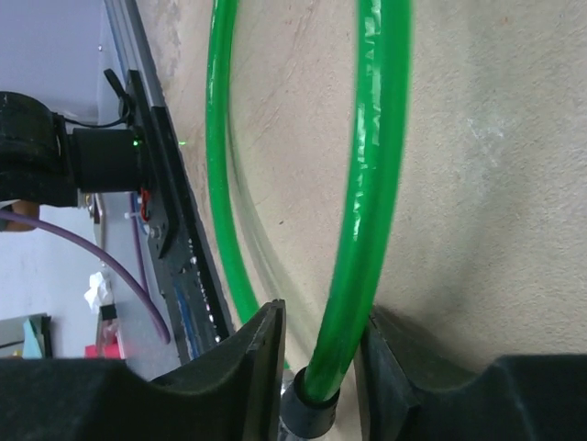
1. The spot at pixel (x=60, y=293) is less than 140 cm from camera, true?
(a) Yes
(b) No
b
2. What distance separates the spot at pixel (x=364, y=220) from the camera?
(a) 20.2 cm
(b) 9.7 cm
(c) 4.6 cm
b
3. distance camera the spot at pixel (x=251, y=278)
(a) 24.8 cm
(b) 36.1 cm
a
4. The spot at pixel (x=578, y=229) nearer to the lens than the spot at pixel (x=110, y=17)?
(a) Yes
(b) No
a
5. Find the depth of the spot at pixel (x=135, y=107).
(a) 25.2 cm
(b) 14.7 cm
(c) 73.8 cm
(d) 43.2 cm
d
